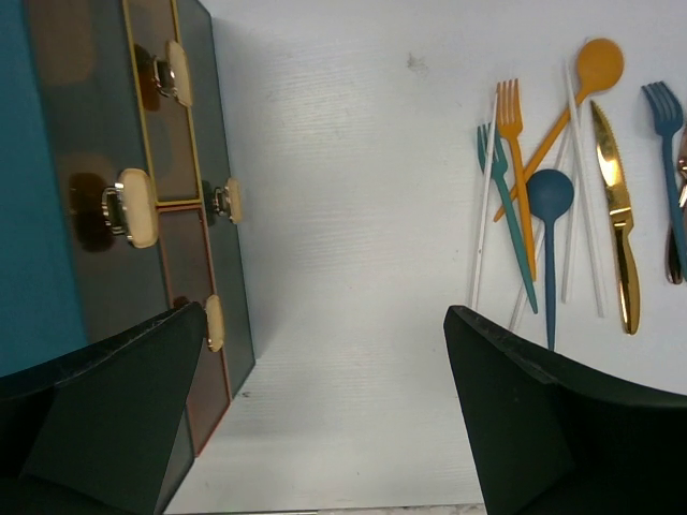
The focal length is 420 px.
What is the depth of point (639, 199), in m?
0.369
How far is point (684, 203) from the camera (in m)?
0.364
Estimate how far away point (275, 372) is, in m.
0.422
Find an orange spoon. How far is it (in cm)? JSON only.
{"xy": [599, 59], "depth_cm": 34.4}
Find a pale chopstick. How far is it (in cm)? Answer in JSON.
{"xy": [492, 128], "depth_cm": 35.9}
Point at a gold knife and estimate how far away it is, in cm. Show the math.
Location: (607, 149)
Endpoints: (604, 114), (637, 329)
Size in the image = √((637 - 604)² + (329 - 114)²) = 218 px
True size ≈ 19.9 cm
Depth = focal length × true size / size in the image = 420 × 19.9 / 218 = 38.3 cm
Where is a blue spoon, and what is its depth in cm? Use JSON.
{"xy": [550, 188], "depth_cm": 36.2}
